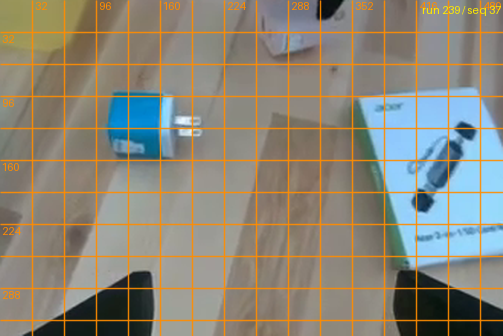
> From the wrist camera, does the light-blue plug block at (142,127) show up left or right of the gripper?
Left, no doubt.
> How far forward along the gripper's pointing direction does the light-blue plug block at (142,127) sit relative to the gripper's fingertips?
Something like 0.197 m.
